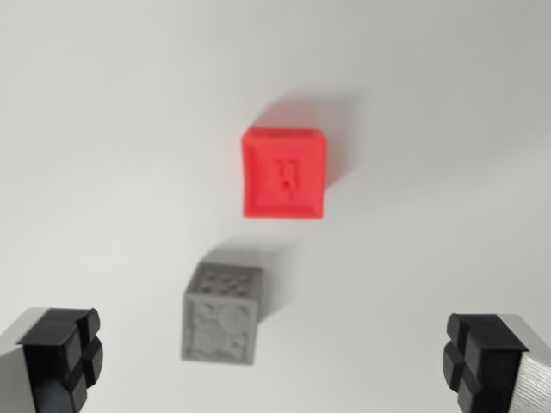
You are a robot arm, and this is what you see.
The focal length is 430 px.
> Which one is more in the foreground, the spot at pixel (161, 297) or the spot at pixel (41, 74)?
The spot at pixel (41, 74) sits closer.
> Which one is more in the foreground, the spot at pixel (297, 169) or the spot at pixel (115, 236)?
The spot at pixel (297, 169) sits closer.
> Find the distance between the spot at pixel (266, 95) and the camera. [mm] A rough figure will do.
Looks like 316 mm.
> Measure the spot at pixel (115, 236) to the spot at pixel (297, 169), straight line. [mm] A rough figure will do.
About 165 mm.
> Please report the distance between the lens and the spot at pixel (58, 144). [mm] A rough figure will do.
Somewhere near 330 mm.
> What's the depth of the spot at pixel (331, 178) in this frame in mm? A rough figure will do.
334 mm, roughly.
